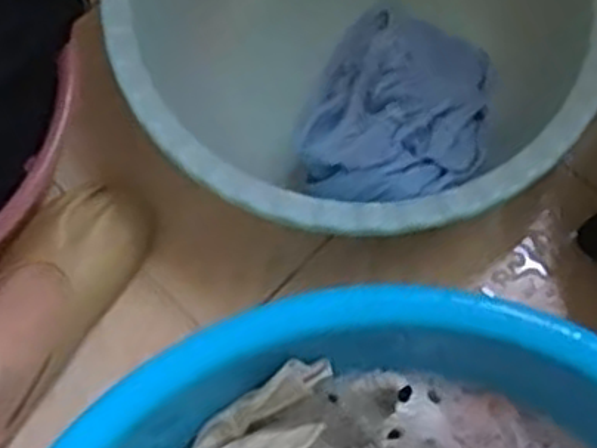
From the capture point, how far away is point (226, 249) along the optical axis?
0.785m

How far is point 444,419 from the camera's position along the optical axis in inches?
25.18

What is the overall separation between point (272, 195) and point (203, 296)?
145 mm

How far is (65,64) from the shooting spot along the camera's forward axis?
26.88 inches

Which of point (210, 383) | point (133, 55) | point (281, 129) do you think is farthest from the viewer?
point (281, 129)

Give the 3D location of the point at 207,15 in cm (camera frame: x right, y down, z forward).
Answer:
(-7.4, -17.0, 78.9)

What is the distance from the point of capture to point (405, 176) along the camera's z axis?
0.721 metres

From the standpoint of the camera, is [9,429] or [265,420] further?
[9,429]

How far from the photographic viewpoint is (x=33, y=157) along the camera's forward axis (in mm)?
693

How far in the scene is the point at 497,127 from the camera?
2.711ft

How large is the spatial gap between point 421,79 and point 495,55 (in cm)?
13.1

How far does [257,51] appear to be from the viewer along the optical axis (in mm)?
808

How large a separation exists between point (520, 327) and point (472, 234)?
0.664 ft

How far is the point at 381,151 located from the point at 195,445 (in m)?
0.245

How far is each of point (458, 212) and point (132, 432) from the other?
0.254 m

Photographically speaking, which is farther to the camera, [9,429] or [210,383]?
[9,429]

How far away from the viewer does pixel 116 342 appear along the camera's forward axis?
30.21 inches

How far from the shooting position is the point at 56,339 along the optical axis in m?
0.739

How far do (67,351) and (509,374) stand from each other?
33.0cm

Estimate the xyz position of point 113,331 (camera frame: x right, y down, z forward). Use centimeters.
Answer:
(-14.4, 8.3, 76.8)

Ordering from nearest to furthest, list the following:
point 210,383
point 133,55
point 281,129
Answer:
point 210,383, point 133,55, point 281,129

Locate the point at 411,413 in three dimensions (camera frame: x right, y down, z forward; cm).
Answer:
(7.4, 12.2, 63.9)
